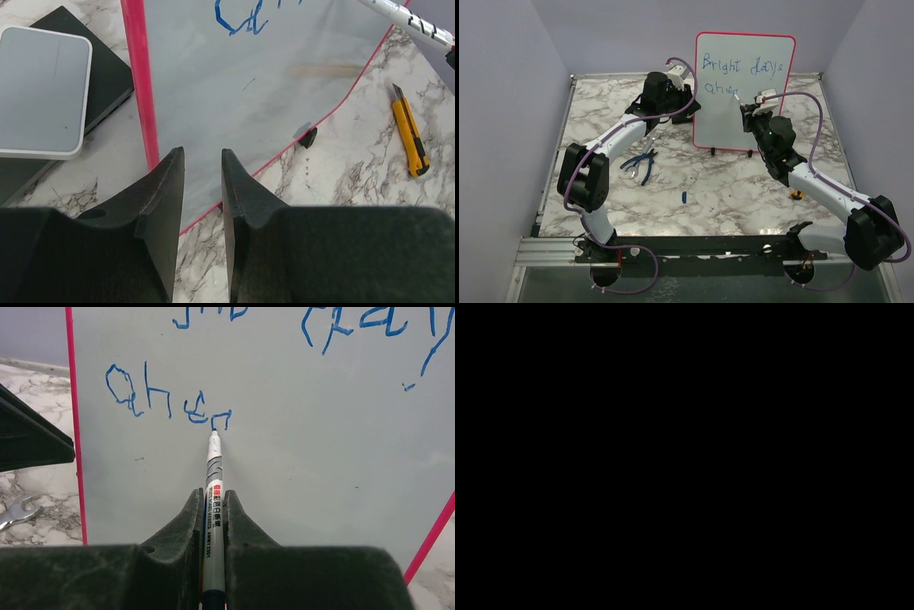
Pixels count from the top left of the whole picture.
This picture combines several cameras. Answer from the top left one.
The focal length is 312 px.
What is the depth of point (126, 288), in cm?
6.5
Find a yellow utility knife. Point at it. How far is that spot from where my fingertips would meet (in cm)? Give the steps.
Where the fingertips would meet: at (202, 155), depth ≈ 14.9 cm
Yellow utility knife: at (408, 130), depth ≈ 48.7 cm
Ahead = object depth - fingertip depth = 48.7 - 14.9 = 33.8 cm
Right of the fingertips ≈ 31.1 cm
Down from the fingertips ≈ 0.3 cm
Distance = √(ahead² + right² + down²) = √(33.8² + 31.1² + 0.3²) = 45.9 cm
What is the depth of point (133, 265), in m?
0.063
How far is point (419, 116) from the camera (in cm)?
53.3
